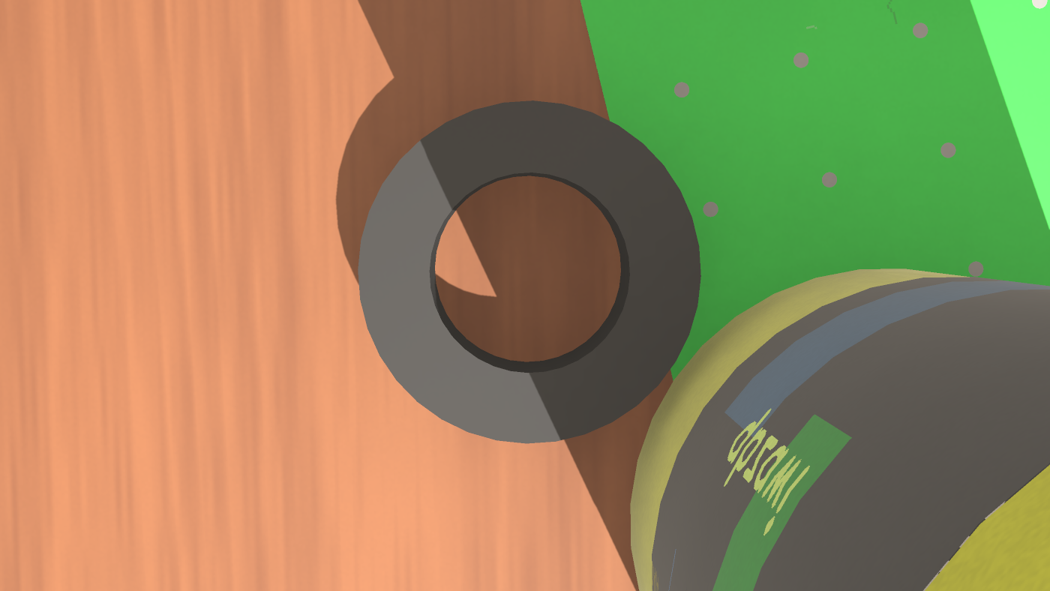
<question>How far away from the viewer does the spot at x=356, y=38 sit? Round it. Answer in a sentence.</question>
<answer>Seen from the camera, the spot at x=356, y=38 lies at a depth of 26 centimeters.</answer>
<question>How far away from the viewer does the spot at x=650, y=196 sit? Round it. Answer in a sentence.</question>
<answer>The distance between the lens and the spot at x=650, y=196 is 24 centimeters.</answer>
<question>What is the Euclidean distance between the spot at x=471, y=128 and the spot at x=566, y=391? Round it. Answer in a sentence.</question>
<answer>The Euclidean distance from the spot at x=471, y=128 to the spot at x=566, y=391 measures 4 centimeters.</answer>
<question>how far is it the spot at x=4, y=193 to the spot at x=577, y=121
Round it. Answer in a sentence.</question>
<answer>From the spot at x=4, y=193 to the spot at x=577, y=121 it is 10 centimeters.</answer>
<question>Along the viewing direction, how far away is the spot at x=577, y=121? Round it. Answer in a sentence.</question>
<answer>The estimated depth of the spot at x=577, y=121 from the camera is 24 centimeters.</answer>
